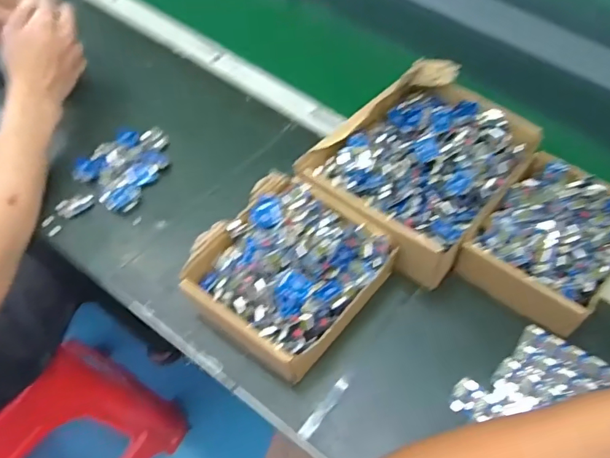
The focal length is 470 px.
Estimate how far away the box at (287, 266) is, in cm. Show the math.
Edge pixels: (339, 203), (227, 338)
Actual span ≈ 17.0 cm
Apparent span = √((339 - 227)² + (338 - 203)²) = 175 px
Distance from the camera = focal length · actual span / apparent span = 470 · 17.0 / 175 = 45.7 cm
